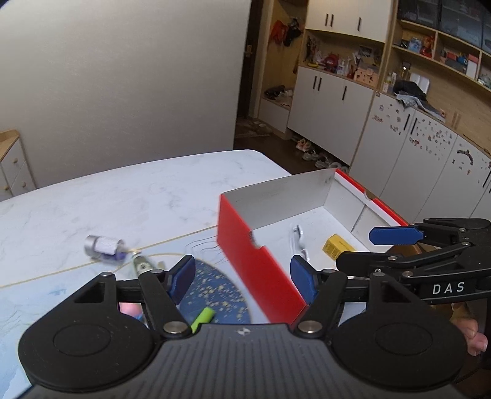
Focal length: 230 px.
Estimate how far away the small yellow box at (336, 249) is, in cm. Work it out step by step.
Actual span: about 4.1 cm
Edges: (330, 257), (345, 240)
Apparent span = sqrt((345 - 330)^2 + (257 - 240)^2) = 23 px
Depth = focal length * actual span / apparent span = 230 * 4.1 / 23 = 41.0 cm
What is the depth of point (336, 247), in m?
0.39
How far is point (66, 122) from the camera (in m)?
0.83
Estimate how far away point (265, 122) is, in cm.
299.0
